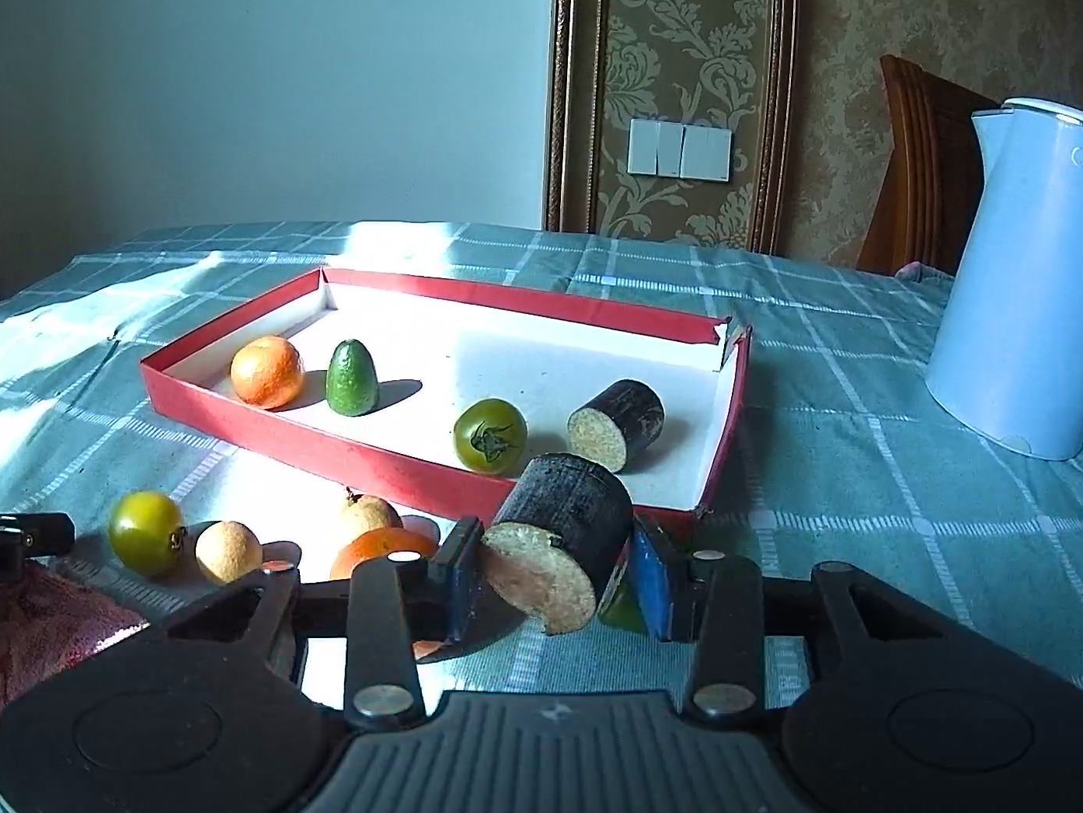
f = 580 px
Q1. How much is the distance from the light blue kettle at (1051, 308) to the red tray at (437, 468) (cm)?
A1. 37.2cm or so.

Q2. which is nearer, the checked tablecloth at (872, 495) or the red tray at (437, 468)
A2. Going with the red tray.

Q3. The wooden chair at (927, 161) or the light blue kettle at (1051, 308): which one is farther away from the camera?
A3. The more distant is the wooden chair.

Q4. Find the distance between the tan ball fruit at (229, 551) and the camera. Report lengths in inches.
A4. The camera is 7.3in from the tan ball fruit at (229, 551).

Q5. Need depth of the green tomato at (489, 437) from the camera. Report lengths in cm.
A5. Approximately 24.6cm.

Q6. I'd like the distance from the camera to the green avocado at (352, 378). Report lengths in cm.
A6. About 29.3cm from the camera.

